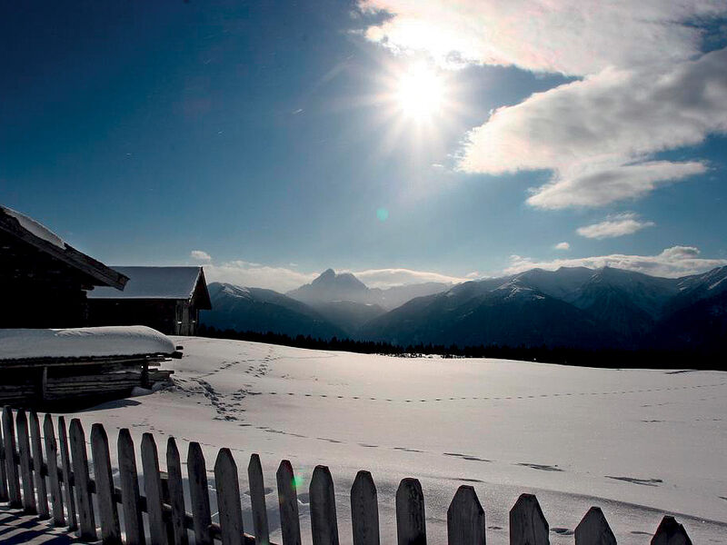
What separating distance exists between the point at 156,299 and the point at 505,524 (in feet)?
108

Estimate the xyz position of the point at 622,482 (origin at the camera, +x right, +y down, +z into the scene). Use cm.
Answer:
(312, 253, 532)

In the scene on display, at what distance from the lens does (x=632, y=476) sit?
5.73 metres

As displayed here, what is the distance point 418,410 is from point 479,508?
391 inches

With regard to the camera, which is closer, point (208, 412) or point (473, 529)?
point (473, 529)

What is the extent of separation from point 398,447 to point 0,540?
5116mm

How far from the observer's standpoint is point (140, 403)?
1055cm

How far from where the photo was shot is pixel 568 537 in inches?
132

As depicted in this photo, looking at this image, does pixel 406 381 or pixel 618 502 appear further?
pixel 406 381

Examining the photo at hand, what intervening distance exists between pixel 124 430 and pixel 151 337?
925 cm

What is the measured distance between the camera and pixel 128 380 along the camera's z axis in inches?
463

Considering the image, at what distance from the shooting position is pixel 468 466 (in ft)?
18.8

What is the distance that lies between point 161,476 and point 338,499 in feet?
4.85

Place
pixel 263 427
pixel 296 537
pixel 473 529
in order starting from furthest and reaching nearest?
pixel 263 427 → pixel 296 537 → pixel 473 529

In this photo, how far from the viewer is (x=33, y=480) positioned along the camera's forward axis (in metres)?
4.39

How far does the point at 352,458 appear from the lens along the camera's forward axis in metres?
5.84

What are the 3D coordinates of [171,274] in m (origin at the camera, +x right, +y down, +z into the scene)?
(-15.08, 0.18, 34.66)

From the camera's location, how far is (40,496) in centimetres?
414

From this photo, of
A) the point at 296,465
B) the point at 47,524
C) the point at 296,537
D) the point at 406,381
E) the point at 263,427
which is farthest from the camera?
the point at 406,381

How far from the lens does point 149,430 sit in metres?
7.82

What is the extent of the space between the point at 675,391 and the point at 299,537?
18.6 meters

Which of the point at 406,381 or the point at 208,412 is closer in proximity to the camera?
the point at 208,412

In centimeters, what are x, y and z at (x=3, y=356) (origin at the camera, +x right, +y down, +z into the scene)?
(-741, 173, 909)
